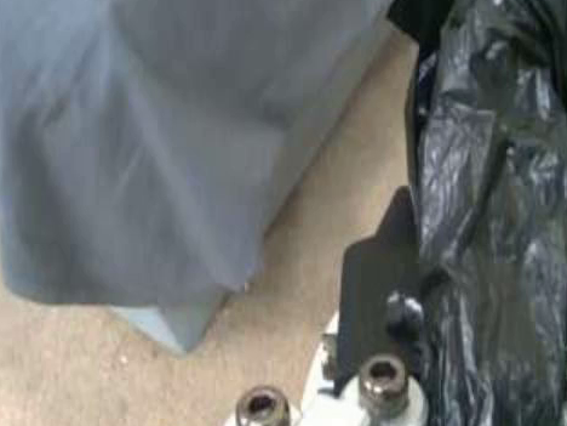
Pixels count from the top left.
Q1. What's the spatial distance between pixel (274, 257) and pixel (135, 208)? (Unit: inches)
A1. About 8.5 inches, straight-line.

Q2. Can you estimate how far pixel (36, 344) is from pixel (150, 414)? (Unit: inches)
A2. About 5.8 inches, straight-line.

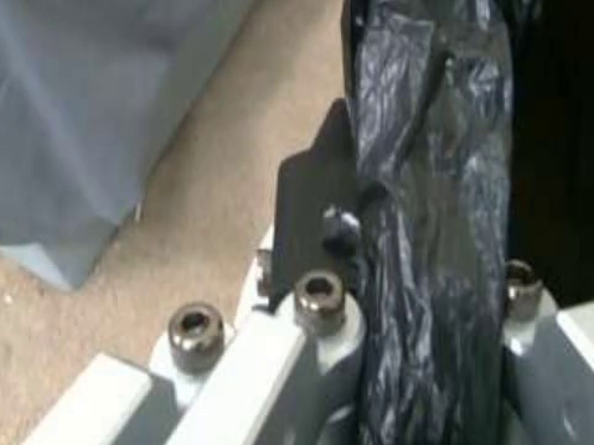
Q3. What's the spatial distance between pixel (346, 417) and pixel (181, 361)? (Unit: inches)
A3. About 1.1 inches, straight-line.

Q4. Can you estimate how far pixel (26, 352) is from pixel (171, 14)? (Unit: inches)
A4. About 9.7 inches, straight-line.

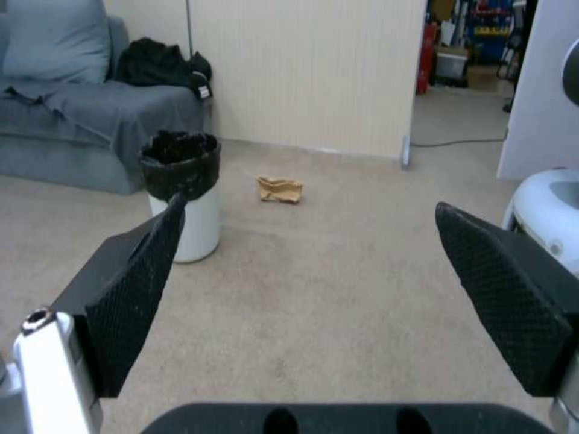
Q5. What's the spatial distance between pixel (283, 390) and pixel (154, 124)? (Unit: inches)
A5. About 42.5 inches, straight-line.

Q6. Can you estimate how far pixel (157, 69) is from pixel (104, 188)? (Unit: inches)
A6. About 25.3 inches, straight-line.

